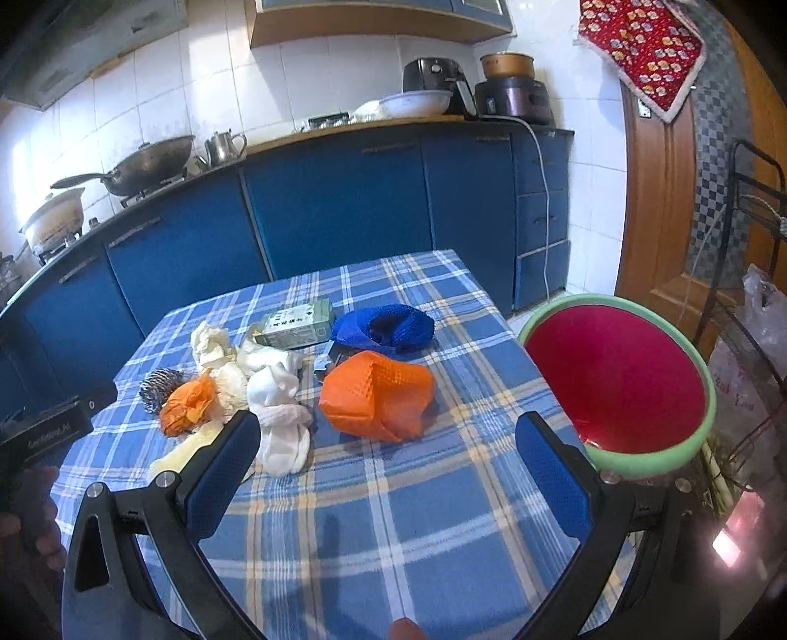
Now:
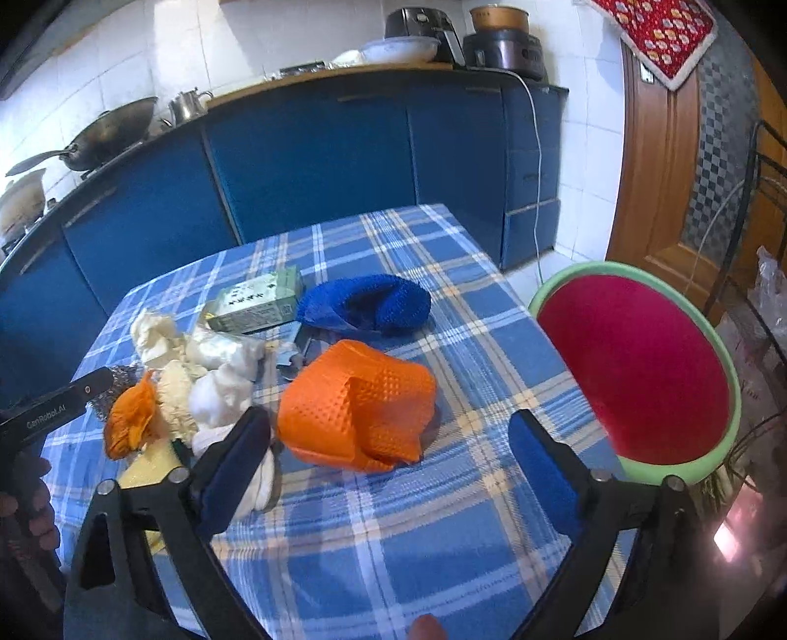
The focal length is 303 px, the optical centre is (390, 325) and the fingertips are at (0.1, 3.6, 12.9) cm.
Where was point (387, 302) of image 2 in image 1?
[400, 325]
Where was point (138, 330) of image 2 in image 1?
[199, 337]
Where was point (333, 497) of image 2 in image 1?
[354, 463]
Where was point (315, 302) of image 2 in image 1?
[345, 325]
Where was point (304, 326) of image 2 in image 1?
[336, 344]
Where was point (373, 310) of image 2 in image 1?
[390, 331]
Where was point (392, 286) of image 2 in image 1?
[404, 313]
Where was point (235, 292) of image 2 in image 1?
[278, 317]
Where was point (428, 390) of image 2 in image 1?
[430, 389]
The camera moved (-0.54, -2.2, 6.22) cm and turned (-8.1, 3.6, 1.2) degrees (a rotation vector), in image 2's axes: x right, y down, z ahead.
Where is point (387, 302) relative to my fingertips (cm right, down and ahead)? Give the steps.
Same point in image 1: (400, 325)
Lens distortion: small
With the camera's turn undone = (400, 325) rotated by (8.1, -3.6, -1.2) degrees = (380, 282)
Disparity in y = 282 − 302 = -20 px
Pixels from centre = 282 − 325 = -43 px
Depth = (focal length × move down − pixels from centre × move ahead) / disparity = (303 × (-2.2) − (-43) × 6.22) / (-20) = (-666.6 − (-267.46)) / (-20) = -399.14 / (-20) = 20.0 cm
Right of the camera = (x − centre x) × depth / focal length = (387 − 390) × 20.0 / 303 = -0.2 cm
Down from the camera = (y − centre y) × depth / focal length = (302 − 325) × 20.0 / 303 = -1.5 cm
From the fingertips = (right, down, depth) − fingertips = (-0.2, -1.5, 20.0) − (0.1, 3.6, 12.9) = (-0.3, -5.1, 7.1) cm
Between the fingers? no
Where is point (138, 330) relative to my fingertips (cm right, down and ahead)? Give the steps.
Same point in image 1: (199, 337)
Lens distortion: too large to triangulate
Depth ≈ 17.1 cm
Right of the camera ≈ -19.1 cm
Down from the camera ≈ 0.3 cm
From the fingertips = (right, down, depth) − fingertips = (-19.1, 0.3, 17.1) − (0.1, 3.6, 12.9) = (-19.2, -3.3, 4.2) cm
Between the fingers? no
